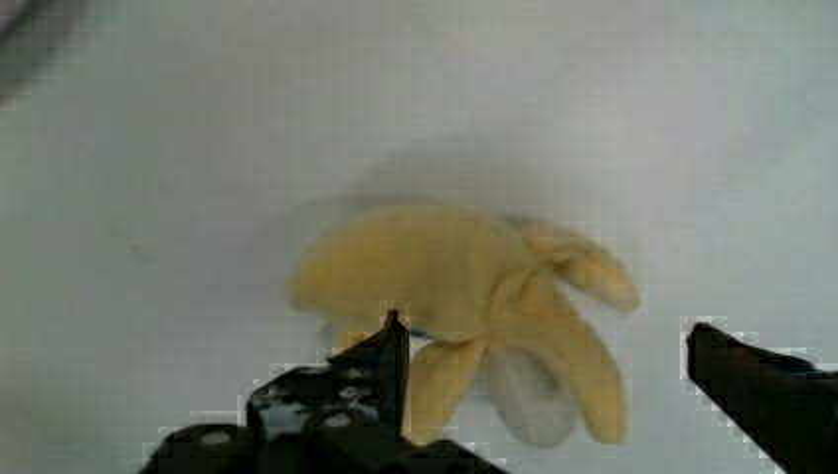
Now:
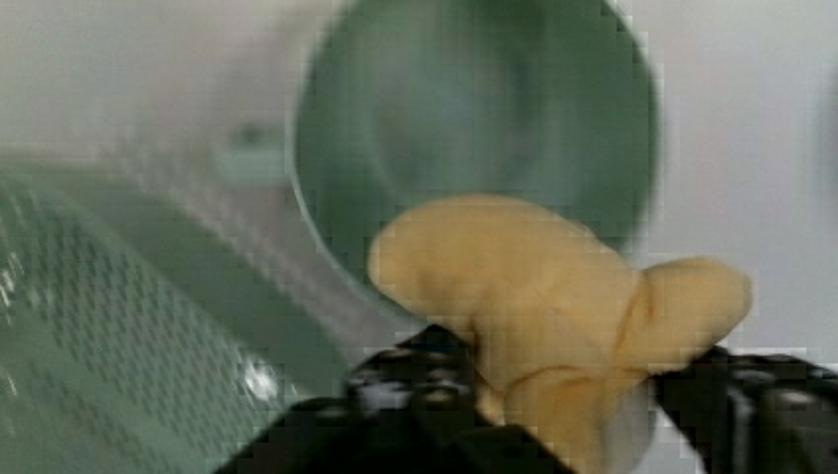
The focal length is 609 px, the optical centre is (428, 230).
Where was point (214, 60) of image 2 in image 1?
out of view
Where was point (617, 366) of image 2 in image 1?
moved
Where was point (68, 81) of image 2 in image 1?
out of view
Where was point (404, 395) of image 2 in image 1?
on the gripper
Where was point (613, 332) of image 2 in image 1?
moved
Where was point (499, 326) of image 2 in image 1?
moved
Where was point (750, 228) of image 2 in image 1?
out of view
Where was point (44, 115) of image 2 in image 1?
out of view
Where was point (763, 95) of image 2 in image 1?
out of view
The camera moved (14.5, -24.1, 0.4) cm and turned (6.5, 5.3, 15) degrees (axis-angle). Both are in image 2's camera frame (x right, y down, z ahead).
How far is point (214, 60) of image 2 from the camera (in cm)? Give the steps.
Match in image 1: out of view, so can't triangulate
Depth: about 29.5 cm
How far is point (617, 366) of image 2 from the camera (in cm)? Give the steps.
Match in image 1: it moved, so can't triangulate
Depth: about 13.7 cm
